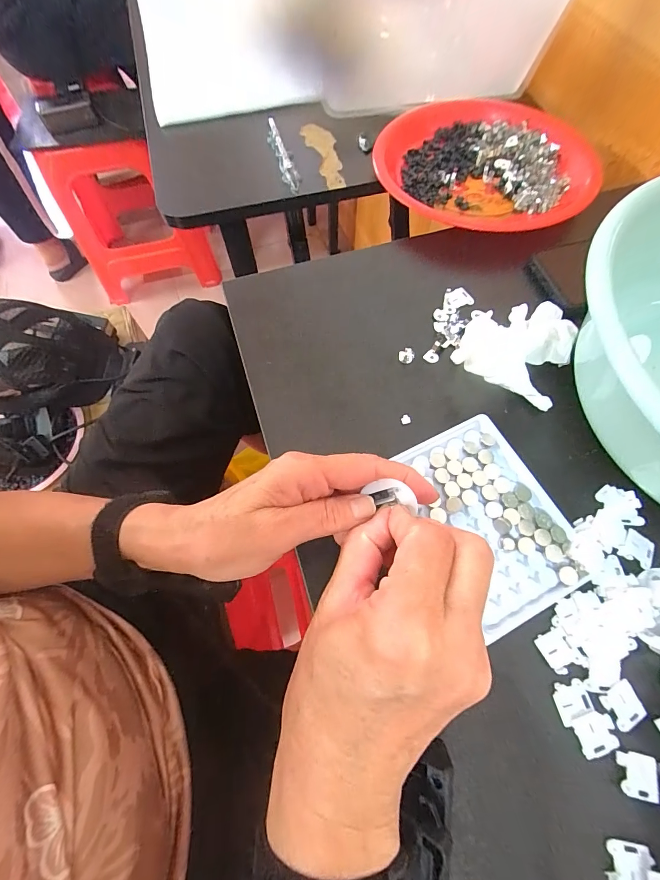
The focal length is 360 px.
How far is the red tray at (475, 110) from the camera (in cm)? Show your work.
Endpoints: (372, 164), (602, 164)
Actual size ≈ 25.3 cm
Size in the image = 602 - 372 = 230 px
Distance = focal length × actual size / size in the image = 360 × 25.3 / 230 = 39.6 cm
